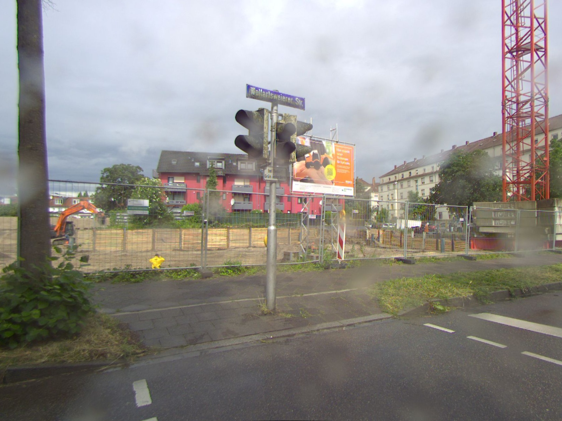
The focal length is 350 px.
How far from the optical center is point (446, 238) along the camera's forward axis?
4059 centimetres

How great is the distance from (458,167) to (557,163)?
35.0 ft

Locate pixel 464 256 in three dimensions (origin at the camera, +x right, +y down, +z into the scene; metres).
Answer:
(6.95, 1.67, 12.84)

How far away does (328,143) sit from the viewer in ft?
43.4

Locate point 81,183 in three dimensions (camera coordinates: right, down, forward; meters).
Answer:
(-4.02, -0.53, 7.11)

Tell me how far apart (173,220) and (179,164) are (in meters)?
17.5

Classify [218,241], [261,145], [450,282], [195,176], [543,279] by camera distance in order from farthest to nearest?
[195,176] > [218,241] > [543,279] > [450,282] > [261,145]

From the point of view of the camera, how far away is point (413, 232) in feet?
158

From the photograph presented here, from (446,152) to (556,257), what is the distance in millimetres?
33334

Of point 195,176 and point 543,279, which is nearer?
point 543,279

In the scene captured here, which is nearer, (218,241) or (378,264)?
(378,264)

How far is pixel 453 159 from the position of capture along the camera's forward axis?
1615 inches

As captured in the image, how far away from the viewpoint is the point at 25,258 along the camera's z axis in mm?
3991

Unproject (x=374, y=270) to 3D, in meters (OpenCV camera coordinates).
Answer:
(2.46, 1.52, 8.99)

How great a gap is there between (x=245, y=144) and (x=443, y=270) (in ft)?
21.0

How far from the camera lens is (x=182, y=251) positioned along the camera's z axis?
3589 cm

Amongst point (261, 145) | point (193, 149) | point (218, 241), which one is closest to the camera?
point (261, 145)

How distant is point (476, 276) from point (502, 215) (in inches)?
687

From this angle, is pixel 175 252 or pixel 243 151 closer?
pixel 243 151

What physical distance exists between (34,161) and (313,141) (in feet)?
32.5

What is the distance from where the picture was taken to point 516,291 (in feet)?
24.3

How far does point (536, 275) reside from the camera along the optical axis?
28.1ft

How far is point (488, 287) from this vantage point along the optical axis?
7191 millimetres
